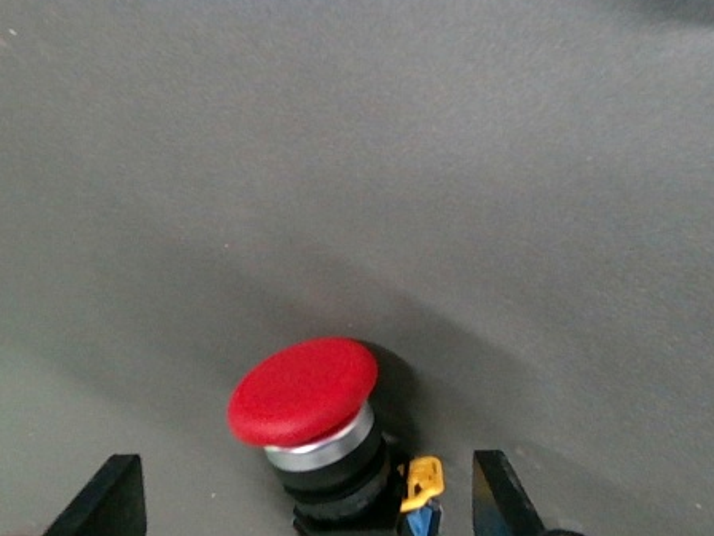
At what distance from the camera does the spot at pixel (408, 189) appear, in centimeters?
14.3
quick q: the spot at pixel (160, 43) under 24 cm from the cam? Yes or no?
Yes.
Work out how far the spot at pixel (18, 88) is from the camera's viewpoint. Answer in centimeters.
16.1
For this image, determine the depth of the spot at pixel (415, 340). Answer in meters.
0.158
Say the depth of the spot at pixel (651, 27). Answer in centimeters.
11.8
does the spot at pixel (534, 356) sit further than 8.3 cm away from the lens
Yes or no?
Yes.
